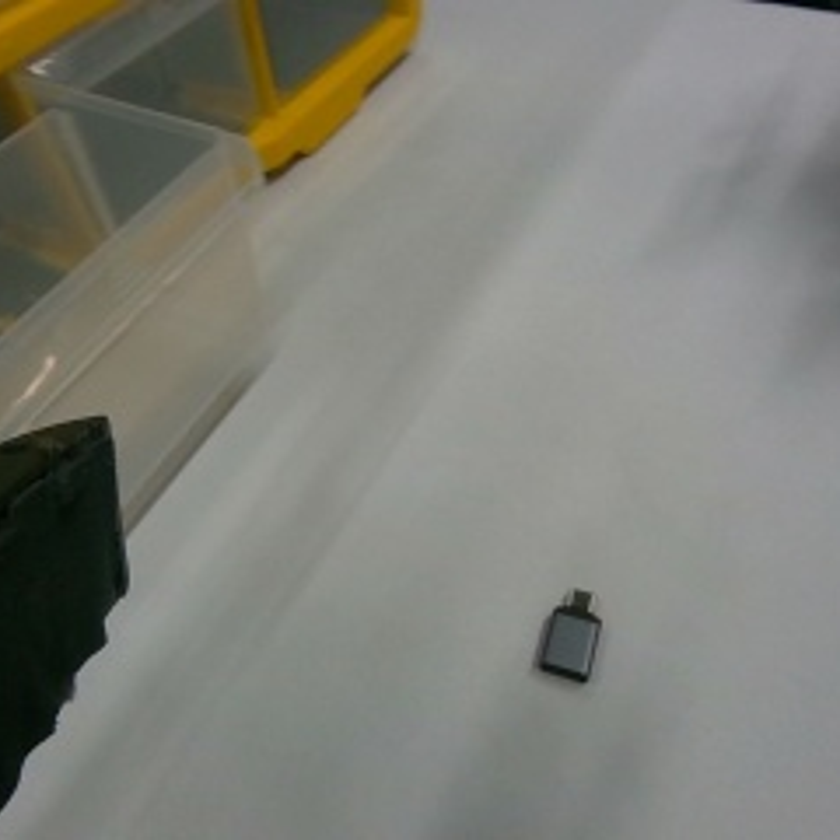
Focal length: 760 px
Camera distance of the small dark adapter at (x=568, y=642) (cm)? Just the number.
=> 22.0
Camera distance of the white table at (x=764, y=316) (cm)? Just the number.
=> 30.6
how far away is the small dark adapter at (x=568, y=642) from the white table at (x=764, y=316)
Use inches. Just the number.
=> 6.6
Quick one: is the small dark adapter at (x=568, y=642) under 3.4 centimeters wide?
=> Yes
